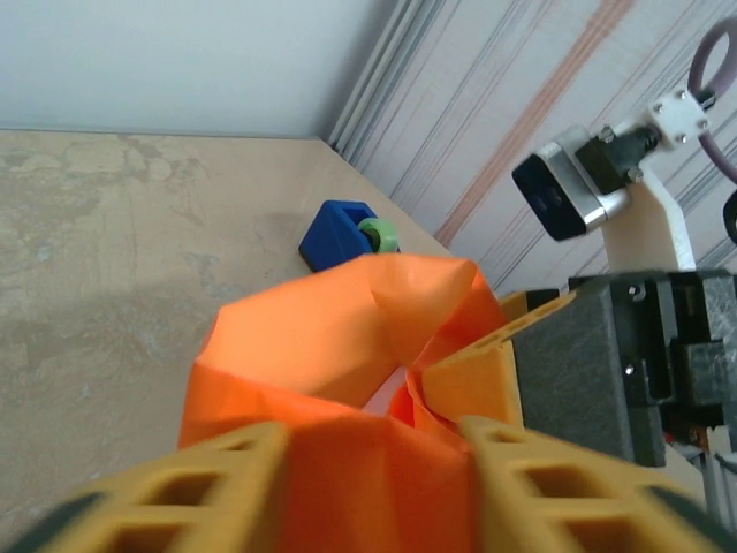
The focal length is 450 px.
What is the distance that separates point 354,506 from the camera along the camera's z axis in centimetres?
8.6

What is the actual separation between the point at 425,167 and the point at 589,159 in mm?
582

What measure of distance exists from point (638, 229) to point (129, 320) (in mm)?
305

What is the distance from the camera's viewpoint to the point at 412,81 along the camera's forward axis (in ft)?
2.368

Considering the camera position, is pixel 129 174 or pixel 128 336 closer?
pixel 128 336

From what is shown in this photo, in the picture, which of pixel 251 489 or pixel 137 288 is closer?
pixel 251 489

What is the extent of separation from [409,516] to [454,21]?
731 mm

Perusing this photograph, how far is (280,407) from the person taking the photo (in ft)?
0.305

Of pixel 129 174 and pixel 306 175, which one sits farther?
pixel 306 175

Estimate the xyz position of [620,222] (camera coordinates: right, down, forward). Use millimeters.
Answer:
(110, -22, 190)

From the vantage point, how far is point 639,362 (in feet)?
0.478

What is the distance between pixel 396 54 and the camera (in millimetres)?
723

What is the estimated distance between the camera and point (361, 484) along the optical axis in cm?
8.5

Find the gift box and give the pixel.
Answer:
(387, 393)

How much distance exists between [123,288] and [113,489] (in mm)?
294

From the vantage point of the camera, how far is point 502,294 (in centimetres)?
71.6

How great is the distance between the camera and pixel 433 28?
2.242ft

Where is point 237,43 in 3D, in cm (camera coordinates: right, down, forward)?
(-16.4, -30.0, 58.0)
